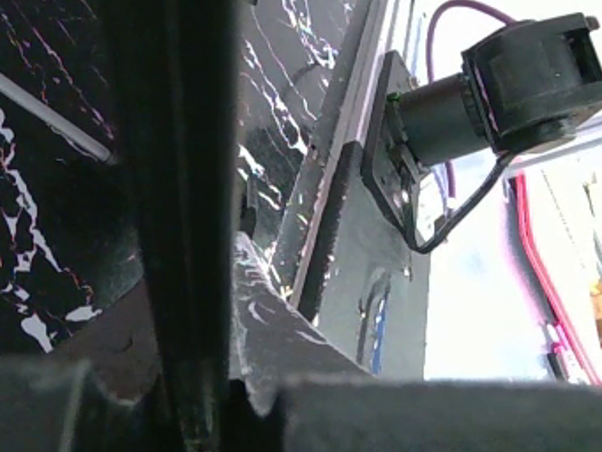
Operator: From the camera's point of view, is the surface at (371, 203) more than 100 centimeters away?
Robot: no
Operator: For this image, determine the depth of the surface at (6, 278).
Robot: 20.4 centimeters or so.
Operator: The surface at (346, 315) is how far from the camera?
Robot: Looks like 40.7 centimeters.
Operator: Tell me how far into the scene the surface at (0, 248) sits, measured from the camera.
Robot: Roughly 20.5 centimeters.
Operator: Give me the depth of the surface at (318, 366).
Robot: Roughly 8.4 centimeters.
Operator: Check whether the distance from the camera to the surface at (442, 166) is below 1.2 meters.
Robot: yes
